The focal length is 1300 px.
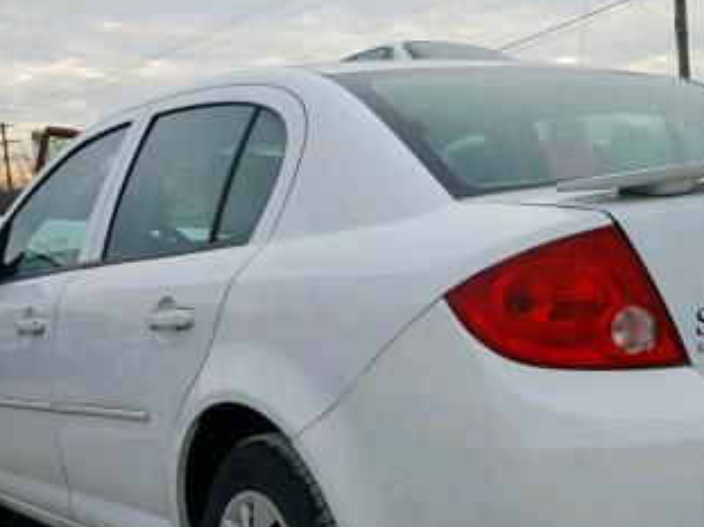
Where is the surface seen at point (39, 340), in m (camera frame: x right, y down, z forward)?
(-0.91, 0.23, 3.95)

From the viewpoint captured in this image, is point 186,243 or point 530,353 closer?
point 530,353

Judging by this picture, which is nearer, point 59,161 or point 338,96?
point 338,96

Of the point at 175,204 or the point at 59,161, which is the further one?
the point at 59,161

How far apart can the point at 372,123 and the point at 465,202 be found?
0.40m

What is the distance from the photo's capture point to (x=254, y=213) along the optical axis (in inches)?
123

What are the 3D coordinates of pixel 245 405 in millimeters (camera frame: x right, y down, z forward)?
(-229, 310, 2864)

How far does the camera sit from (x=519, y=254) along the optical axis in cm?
238

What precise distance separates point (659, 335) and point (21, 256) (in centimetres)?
263

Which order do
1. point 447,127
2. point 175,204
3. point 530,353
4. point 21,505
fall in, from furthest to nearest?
point 21,505
point 175,204
point 447,127
point 530,353

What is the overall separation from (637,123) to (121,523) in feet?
5.66

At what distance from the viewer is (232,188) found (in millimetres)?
3286

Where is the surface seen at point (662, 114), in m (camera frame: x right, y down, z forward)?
(0.80, -0.39, 3.34)

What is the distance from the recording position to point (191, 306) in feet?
10.3

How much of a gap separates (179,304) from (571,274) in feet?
3.80

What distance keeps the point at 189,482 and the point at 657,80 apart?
1.72m

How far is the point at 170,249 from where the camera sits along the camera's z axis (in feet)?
11.2

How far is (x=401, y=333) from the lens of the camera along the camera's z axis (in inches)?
97.1

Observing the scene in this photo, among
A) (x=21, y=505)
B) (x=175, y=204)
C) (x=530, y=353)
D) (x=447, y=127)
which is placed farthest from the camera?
(x=21, y=505)

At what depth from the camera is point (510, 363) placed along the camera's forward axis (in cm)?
233

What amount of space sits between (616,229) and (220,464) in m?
1.18

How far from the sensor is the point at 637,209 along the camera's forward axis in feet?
7.92

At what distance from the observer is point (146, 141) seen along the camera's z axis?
150 inches
